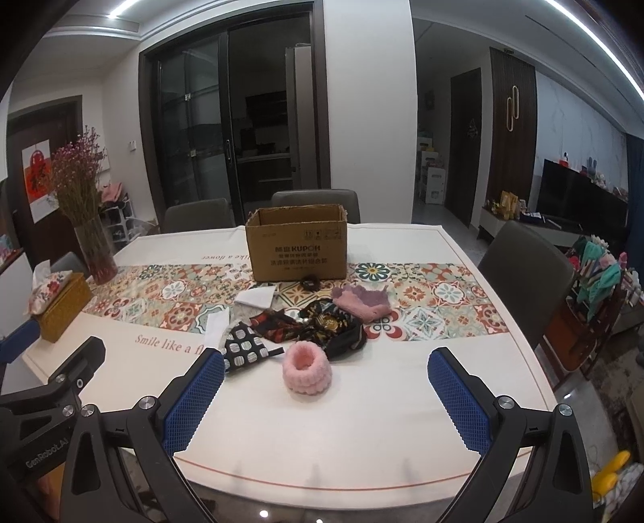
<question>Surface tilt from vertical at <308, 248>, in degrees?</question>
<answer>2</answer>
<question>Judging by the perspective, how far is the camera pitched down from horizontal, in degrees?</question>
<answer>29</answer>
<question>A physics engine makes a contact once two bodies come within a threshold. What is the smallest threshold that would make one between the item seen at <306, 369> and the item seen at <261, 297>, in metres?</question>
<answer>0.16</answer>
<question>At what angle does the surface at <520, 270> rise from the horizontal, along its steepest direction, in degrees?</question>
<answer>63</answer>
